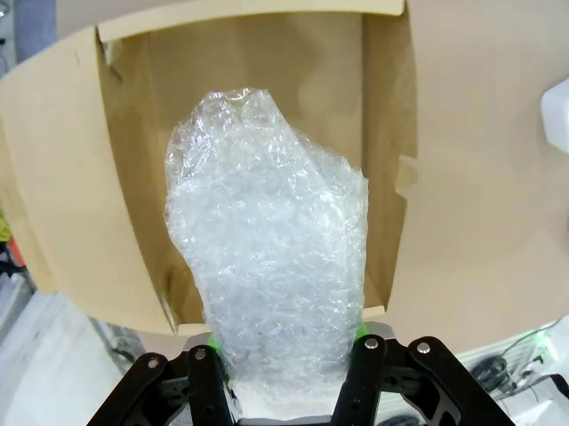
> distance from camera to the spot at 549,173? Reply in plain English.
The camera sees the spot at 549,173 at a depth of 30.7 cm.
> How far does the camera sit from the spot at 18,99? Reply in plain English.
Measured from the camera, the spot at 18,99 is 18.0 cm away.
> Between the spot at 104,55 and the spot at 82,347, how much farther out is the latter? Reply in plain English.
The range offset of the spot at 82,347 beyond the spot at 104,55 is 110.1 cm.
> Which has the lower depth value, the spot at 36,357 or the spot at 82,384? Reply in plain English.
Measured from the camera, the closer of the spot at 36,357 and the spot at 82,384 is the spot at 36,357.
